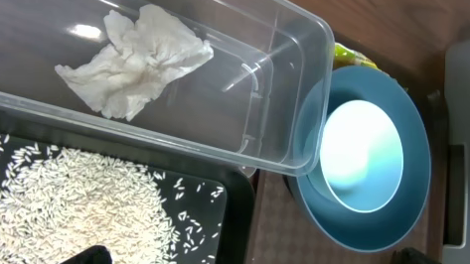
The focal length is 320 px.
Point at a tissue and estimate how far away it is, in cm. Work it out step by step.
Position in the image: (155, 51)
Endpoints: (89, 105), (177, 18)
Size in the image = sqrt((177 - 89)^2 + (105 - 18)^2) = 124 px
Physical size: about 10.2 cm
Distance = focal length * physical size / size in the image = 320 * 10.2 / 124 = 26.3 cm
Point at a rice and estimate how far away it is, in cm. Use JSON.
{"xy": [76, 200], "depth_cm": 25.9}
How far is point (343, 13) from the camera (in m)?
0.423
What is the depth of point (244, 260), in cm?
30.6
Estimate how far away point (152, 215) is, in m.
0.285
